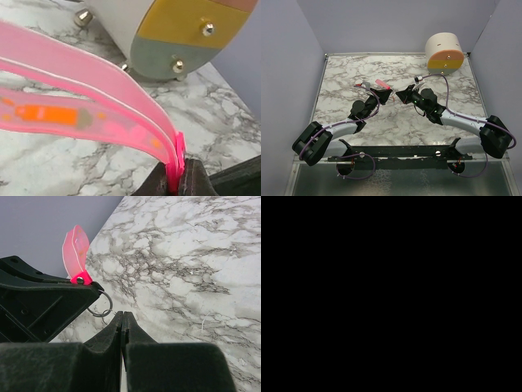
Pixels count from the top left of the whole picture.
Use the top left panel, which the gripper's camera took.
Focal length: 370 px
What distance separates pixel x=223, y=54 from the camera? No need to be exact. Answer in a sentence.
It's about 85 cm away.

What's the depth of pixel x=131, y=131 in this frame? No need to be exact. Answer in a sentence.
The depth is 11 cm.

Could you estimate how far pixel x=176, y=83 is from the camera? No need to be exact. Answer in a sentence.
It's 67 cm away.

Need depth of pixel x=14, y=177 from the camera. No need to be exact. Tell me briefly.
37 cm.

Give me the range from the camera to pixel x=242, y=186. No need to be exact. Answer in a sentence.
Pixel x=242, y=186 sits about 17 cm away.

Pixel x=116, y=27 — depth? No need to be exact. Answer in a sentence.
The depth is 54 cm.

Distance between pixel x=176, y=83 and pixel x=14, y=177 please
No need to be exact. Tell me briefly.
Estimated: 38 cm.

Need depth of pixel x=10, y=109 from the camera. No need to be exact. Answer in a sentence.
Its depth is about 11 cm.

